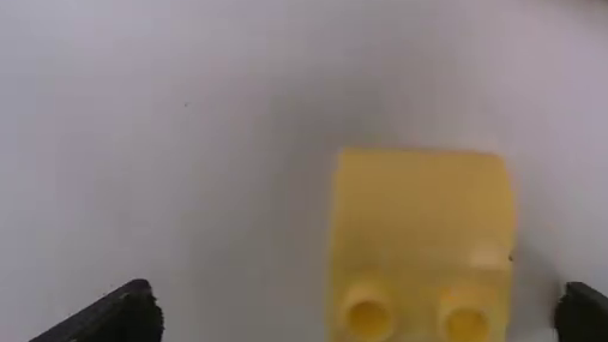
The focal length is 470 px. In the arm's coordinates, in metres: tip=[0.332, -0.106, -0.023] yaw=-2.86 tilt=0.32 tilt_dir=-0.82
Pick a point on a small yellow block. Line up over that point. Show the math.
Small yellow block: pixel (421, 219)
Where the gripper would land: (355, 307)
Error right in the image ≈ 0.013 m
Error up in the image ≈ 0.023 m
Image right, in the arm's axes = (cos(yaw), sin(yaw)) = (cos(-2.86), sin(-2.86)) = (-0.961, -0.278)
Image up, in the arm's axes = (-sin(yaw), cos(yaw)) = (0.278, -0.961)
Move = error right · image right + error up · image up = 0.013 · (-0.961, -0.278) + 0.023 · (0.278, -0.961) = (-0.006, -0.026) m
New position = tip + move = (0.332, -0.106) + (-0.006, -0.026) = (0.326, -0.132) m
Distance to move = √((-0.006)² + (-0.026)²) = 0.027 m
Lined up already (within 0.02 m)? 0.027 ≥ 0.02, so no
